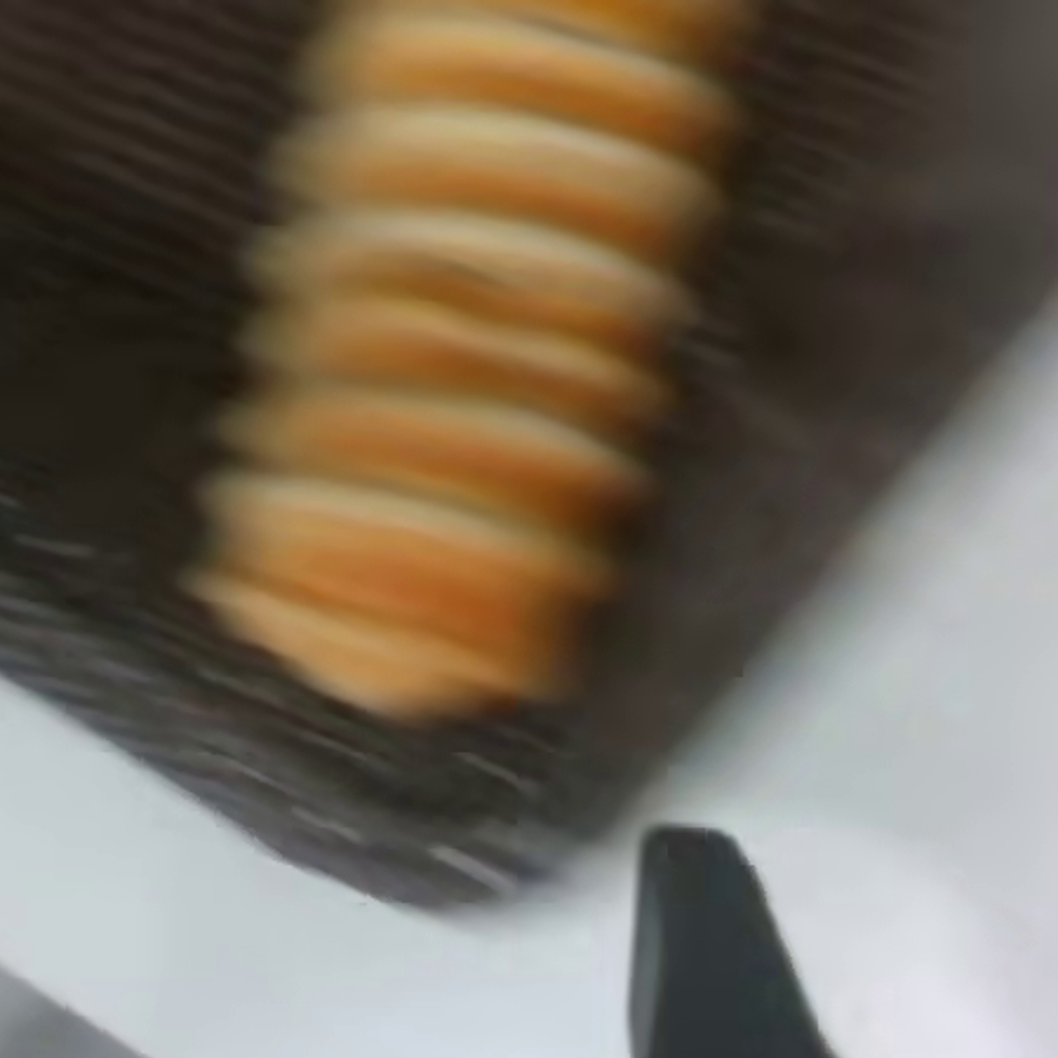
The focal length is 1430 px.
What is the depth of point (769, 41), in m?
0.27
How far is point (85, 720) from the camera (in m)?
0.23
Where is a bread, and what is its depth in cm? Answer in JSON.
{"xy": [490, 163], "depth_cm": 22.4}
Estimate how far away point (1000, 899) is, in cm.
28.8
